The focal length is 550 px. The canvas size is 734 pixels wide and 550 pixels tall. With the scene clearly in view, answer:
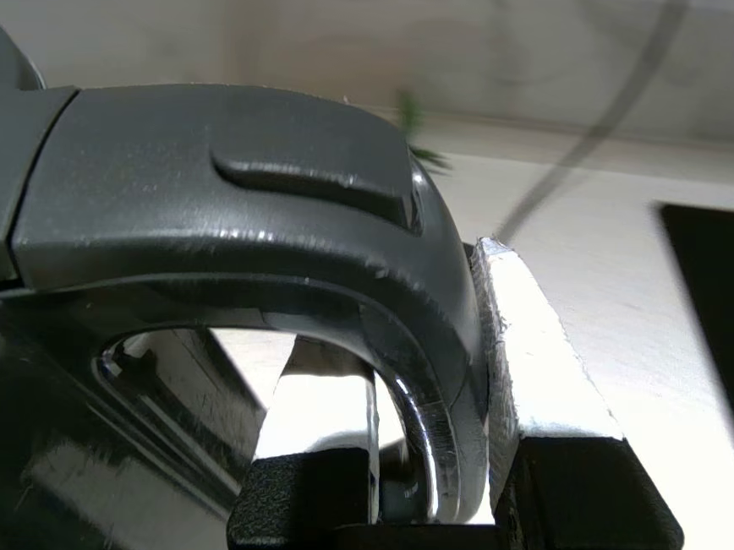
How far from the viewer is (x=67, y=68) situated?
526mm

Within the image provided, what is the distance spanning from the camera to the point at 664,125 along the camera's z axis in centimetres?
60.9

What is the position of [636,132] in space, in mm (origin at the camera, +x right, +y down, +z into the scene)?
(304, -161, 622)

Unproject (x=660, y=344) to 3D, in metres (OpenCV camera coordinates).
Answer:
(0.274, 0.065, 0.508)

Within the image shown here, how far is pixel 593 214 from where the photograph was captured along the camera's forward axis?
0.63 meters

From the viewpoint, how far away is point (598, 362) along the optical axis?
1.612 ft

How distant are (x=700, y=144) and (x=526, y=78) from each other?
22.0cm

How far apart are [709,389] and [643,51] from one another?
33.4 centimetres

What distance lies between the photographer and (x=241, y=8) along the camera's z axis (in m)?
0.59

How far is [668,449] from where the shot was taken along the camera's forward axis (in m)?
0.43

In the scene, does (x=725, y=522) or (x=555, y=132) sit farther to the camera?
(x=555, y=132)

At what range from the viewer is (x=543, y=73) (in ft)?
1.93

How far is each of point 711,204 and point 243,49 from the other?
565 millimetres

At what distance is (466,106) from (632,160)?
20.5cm

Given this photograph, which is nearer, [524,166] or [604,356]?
[604,356]

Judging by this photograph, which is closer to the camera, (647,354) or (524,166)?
(647,354)

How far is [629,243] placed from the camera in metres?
0.60
